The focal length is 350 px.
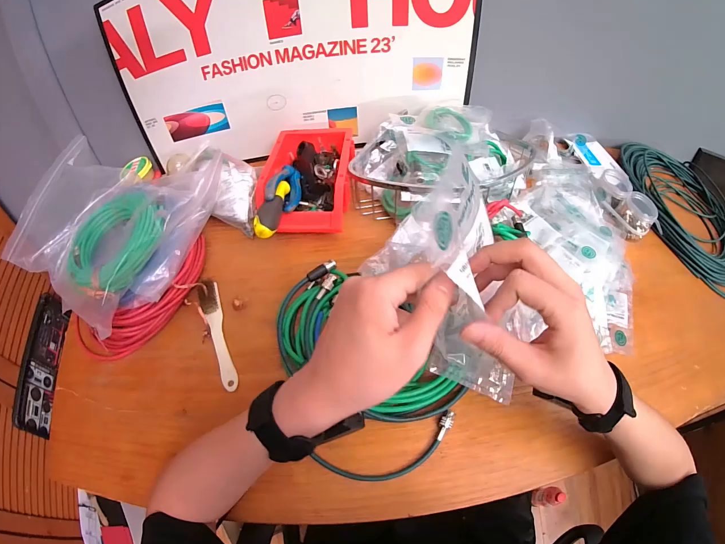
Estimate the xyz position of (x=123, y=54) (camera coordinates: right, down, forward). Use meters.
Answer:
(-0.399, -0.360, 0.390)

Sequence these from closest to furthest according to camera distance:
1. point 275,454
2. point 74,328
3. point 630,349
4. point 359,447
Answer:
point 275,454 < point 359,447 < point 630,349 < point 74,328

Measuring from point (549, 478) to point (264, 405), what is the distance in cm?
32.8

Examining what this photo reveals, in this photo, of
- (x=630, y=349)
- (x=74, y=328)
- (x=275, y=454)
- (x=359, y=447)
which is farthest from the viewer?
(x=74, y=328)

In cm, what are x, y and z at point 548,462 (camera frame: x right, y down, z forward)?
(21.2, 21.9, 31.6)

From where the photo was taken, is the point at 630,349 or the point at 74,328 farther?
the point at 74,328

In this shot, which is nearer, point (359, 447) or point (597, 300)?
point (359, 447)

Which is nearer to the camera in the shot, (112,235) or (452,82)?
(112,235)

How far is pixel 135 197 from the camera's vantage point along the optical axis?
422mm

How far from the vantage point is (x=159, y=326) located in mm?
420

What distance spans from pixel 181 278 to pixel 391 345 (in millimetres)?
342

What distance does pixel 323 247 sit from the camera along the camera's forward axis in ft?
1.627

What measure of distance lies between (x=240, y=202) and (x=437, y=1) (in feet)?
1.422

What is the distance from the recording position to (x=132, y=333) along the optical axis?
398 millimetres

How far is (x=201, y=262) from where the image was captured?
0.471 m

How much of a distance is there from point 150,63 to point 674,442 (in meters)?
0.868

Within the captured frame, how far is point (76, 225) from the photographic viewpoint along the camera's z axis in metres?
0.410

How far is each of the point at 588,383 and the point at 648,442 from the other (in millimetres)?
127

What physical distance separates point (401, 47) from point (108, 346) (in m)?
0.627

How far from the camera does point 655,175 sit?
569mm

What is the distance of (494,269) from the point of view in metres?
0.252

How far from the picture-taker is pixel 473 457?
32.3 centimetres

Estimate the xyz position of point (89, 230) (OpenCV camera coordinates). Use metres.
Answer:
(-0.408, -0.064, 0.401)
